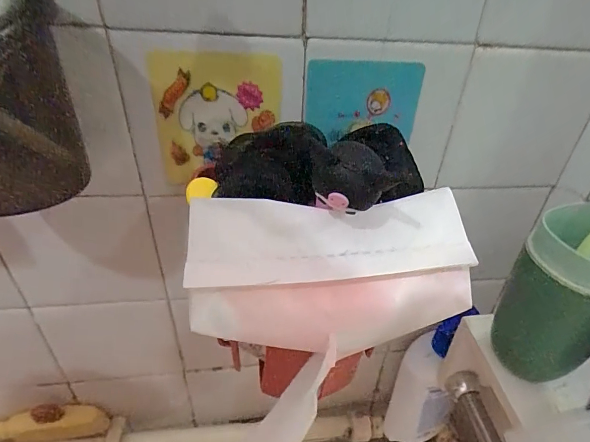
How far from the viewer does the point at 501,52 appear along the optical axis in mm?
256

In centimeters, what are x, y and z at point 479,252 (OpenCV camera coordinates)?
(17.5, 3.0, 36.6)

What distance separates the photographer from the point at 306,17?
0.667 ft

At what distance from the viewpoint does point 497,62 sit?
0.259 m

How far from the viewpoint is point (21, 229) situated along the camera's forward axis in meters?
0.292

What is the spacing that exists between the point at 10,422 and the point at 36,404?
2.5 centimetres

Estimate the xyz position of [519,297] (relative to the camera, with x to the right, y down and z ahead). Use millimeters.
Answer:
(154, 52, 262)

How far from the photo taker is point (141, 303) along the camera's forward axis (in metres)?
0.358

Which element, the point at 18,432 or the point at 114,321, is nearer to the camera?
the point at 114,321

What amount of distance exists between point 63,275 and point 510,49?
0.366 metres

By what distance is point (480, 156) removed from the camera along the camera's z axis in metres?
0.301

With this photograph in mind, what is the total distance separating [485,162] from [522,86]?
6.1 cm

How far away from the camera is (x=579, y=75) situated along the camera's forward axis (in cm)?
26.9

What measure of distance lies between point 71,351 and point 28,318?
55mm

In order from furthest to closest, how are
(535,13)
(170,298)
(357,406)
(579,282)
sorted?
1. (357,406)
2. (170,298)
3. (535,13)
4. (579,282)

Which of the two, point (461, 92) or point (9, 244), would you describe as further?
point (9, 244)

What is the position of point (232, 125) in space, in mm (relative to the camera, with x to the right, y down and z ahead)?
(-40, -61, 260)

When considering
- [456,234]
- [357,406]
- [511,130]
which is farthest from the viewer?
[357,406]

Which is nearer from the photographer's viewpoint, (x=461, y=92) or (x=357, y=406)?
(x=461, y=92)

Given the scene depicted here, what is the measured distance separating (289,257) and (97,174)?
189 mm

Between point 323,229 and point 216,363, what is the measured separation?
1.067 feet

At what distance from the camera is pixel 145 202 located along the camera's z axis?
0.293m

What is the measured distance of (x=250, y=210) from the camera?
14.9cm
